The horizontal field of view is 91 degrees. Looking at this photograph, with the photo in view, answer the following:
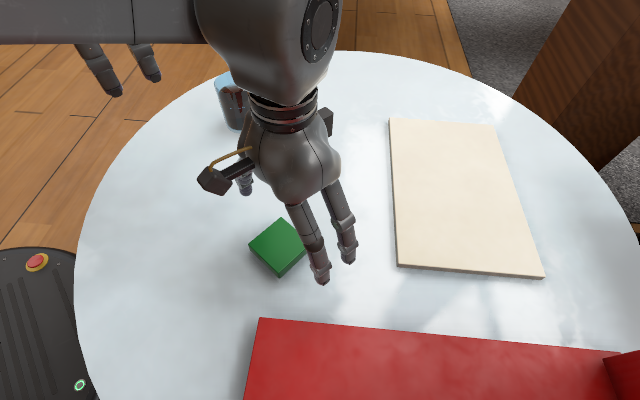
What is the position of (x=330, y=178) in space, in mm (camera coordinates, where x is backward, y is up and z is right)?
(-309, 21, 10)

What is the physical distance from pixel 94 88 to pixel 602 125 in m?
2.028

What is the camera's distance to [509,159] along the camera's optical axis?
0.627m

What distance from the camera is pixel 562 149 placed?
647mm

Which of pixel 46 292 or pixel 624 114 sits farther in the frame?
pixel 624 114

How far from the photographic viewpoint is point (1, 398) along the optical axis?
59.4 cm

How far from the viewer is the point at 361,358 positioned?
384mm

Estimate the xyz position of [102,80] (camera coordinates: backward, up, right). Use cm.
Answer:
(-32.8, 12.4, -22.7)

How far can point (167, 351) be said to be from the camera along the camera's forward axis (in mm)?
411

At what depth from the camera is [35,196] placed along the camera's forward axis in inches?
46.50

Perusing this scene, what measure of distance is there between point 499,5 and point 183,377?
9.123 ft

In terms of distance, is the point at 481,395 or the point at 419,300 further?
the point at 419,300

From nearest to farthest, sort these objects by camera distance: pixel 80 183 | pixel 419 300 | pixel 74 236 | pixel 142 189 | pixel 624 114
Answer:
pixel 419 300 < pixel 142 189 < pixel 624 114 < pixel 74 236 < pixel 80 183

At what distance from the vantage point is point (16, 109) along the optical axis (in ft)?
4.809

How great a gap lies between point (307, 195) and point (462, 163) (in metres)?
0.415

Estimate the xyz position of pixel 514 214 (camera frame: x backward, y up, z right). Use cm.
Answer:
(-53.3, -2.5, 32.9)

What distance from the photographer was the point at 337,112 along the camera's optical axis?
700 millimetres

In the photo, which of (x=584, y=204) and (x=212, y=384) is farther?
(x=584, y=204)

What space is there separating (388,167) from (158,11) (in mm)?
478

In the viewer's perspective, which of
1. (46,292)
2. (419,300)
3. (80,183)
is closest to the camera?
(419,300)

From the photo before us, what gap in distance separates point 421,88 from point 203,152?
52.4cm

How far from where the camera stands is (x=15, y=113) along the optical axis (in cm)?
144.9

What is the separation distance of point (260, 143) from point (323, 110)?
85mm
